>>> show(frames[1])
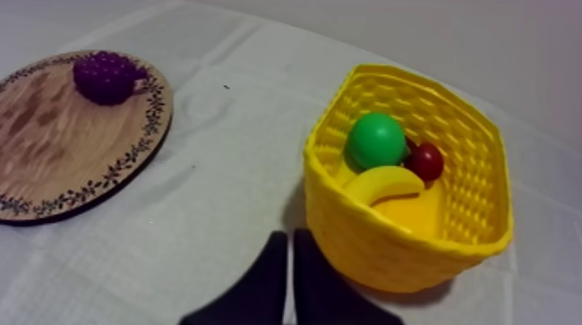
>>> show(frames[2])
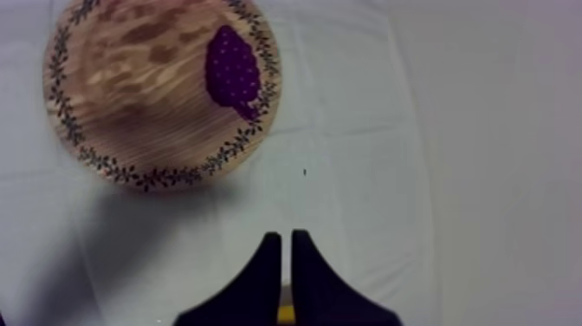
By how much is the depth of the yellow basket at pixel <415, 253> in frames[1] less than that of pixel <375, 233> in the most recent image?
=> 0.292 m
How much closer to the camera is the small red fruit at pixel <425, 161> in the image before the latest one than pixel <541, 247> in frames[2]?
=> 0.055 m
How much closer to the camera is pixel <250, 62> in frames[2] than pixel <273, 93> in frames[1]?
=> 0.077 m
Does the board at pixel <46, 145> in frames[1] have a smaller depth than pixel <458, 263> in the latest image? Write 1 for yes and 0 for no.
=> 1
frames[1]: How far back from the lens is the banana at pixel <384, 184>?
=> Roughly 0.339 m
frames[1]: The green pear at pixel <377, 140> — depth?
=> Roughly 0.349 m
